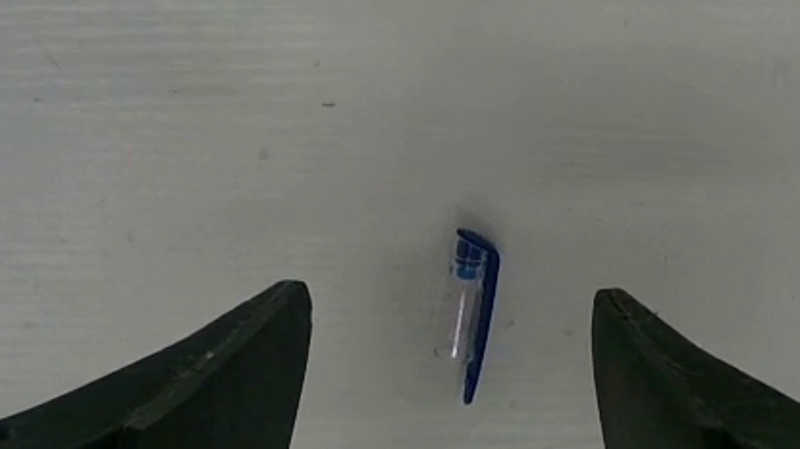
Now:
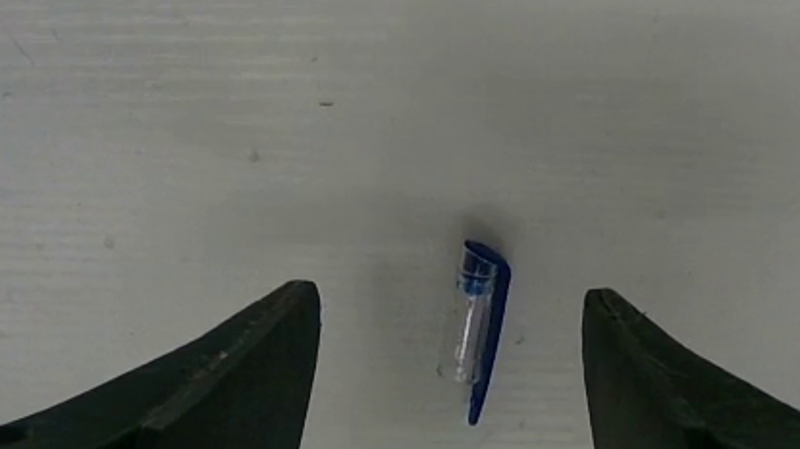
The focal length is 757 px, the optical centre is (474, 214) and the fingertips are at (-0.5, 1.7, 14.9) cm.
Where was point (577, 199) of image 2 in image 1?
[561, 189]
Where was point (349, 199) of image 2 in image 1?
[350, 192]
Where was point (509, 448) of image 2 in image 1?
[503, 426]
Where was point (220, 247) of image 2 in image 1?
[231, 239]
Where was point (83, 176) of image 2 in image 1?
[106, 174]
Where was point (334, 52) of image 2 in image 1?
[335, 57]
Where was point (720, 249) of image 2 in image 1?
[697, 238]
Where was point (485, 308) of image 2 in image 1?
[477, 292]
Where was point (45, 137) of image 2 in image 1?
[71, 139]
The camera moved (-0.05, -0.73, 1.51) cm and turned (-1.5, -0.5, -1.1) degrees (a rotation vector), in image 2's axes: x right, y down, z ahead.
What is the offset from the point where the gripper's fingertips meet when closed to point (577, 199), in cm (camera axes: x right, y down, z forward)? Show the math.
Match in image 1: (561, 189)
Lens distortion: small
With the camera's turn undone = (561, 189) rotated by (1.5, 0.5, 1.1) degrees = (568, 171)
Shift in y = 171 - 199 = -28 px
Pixels from centre = 171 - 214 = -43 px
Depth = (focal length × move down - pixels from centre × move ahead) / shift = (757 × (-0.73) - (-43) × 1.51) / (-28) = (-552.61 - (-64.93)) / (-28) = -487.68 / (-28) = 17.4 cm
Right of the camera = (x - centre x) × depth / focal length = (577 - 474) × 17.4 / 757 = 2.4 cm
Down from the camera = (y - centre y) × depth / focal length = (199 - 214) × 17.4 / 757 = -0.3 cm
From the fingertips = (right, down, depth) - fingertips = (2.4, -0.3, 17.4) - (-0.5, 1.7, 14.9) = (2.9, -2.0, 2.5) cm
Between the fingers? no
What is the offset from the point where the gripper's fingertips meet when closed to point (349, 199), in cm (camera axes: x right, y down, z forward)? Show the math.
Match in image 1: (350, 192)
Lens distortion: small
With the camera's turn undone = (350, 192) rotated by (1.5, 0.5, 1.1) degrees = (357, 170)
Shift in y = 170 - 199 = -29 px
Pixels from centre = 170 - 214 = -44 px
Depth = (focal length × move down - pixels from centre × move ahead) / shift = (757 × (-0.73) - (-44) × 1.51) / (-29) = (-552.61 - (-66.44)) / (-29) = -486.17 / (-29) = 16.8 cm
Right of the camera = (x - centre x) × depth / focal length = (349 - 474) × 16.8 / 757 = -2.8 cm
Down from the camera = (y - centre y) × depth / focal length = (199 - 214) × 16.8 / 757 = -0.3 cm
From the fingertips = (right, down, depth) - fingertips = (-2.8, -0.3, 16.8) - (-0.5, 1.7, 14.9) = (-2.3, -2.0, 1.9) cm
Between the fingers? no
